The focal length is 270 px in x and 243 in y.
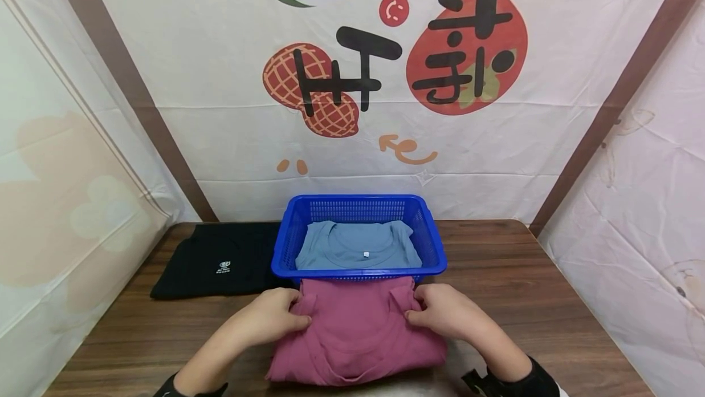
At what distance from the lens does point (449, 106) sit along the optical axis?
22.71 inches

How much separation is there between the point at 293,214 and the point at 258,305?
30.3cm

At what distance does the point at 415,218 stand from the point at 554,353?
40.0 cm

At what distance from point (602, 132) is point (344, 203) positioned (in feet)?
2.124

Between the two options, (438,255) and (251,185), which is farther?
(251,185)

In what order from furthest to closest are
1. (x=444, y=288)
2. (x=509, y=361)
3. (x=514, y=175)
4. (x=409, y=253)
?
(x=514, y=175) → (x=409, y=253) → (x=444, y=288) → (x=509, y=361)

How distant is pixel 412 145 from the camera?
0.636 m

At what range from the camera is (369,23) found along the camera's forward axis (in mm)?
463

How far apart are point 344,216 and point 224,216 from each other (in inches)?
13.08

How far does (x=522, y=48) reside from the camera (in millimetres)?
505

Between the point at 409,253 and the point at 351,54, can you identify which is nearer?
the point at 351,54

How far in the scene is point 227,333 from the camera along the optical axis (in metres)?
0.365

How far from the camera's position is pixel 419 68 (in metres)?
0.519

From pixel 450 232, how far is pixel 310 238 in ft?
1.304

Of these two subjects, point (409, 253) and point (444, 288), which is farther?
point (409, 253)

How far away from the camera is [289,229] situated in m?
0.636

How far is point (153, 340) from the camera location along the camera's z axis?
1.744 ft

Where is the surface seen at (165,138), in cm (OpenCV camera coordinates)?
(-38.6, -13.9, 58.9)

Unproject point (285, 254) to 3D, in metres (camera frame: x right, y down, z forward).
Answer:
(-0.140, 0.130, 0.587)

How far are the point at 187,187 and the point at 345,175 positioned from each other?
38.9 cm

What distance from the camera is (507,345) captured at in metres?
0.356

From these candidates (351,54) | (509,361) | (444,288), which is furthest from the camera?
(351,54)

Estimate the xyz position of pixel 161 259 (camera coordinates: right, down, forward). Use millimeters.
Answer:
(-454, 161, 682)
